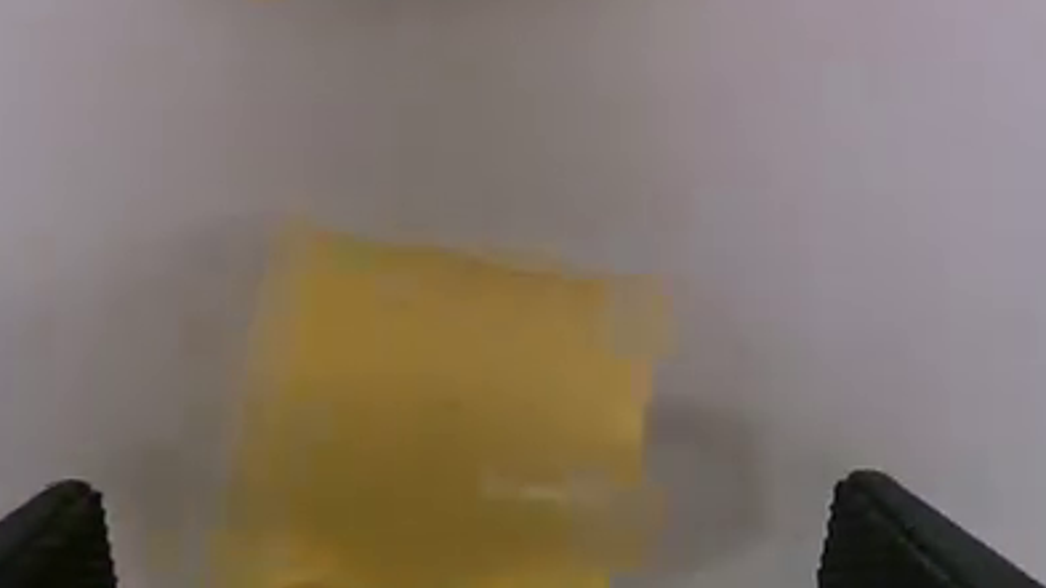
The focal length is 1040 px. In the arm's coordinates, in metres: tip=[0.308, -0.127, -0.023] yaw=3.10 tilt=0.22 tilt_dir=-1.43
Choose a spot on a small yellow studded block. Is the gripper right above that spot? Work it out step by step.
Small yellow studded block: at (443, 397)
Going straight down, the gripper lands at: (467, 533)
Offset right in the image ≈ -0.003 m
Offset up in the image ≈ 0.014 m
Image right, in the arm's axes = (cos(yaw), sin(yaw)) = (cos(3.10), sin(3.10)) = (-0.999, 0.042)
Image up, in the arm's axes = (-sin(yaw), cos(yaw)) = (-0.042, -0.999)
Move = offset right × image right + offset up × image up = -0.003 × (-0.999, 0.042) + 0.014 × (-0.042, -0.999) = (0.002, -0.014) m
Target = tip + move = (0.308, -0.127) + (0.002, -0.014) = (0.310, -0.141) m
Length of the move = √(0.002² + (-0.014)²) = 0.014 m
Lined up (within 0.02 m)? 0.014 < 0.02, so yes
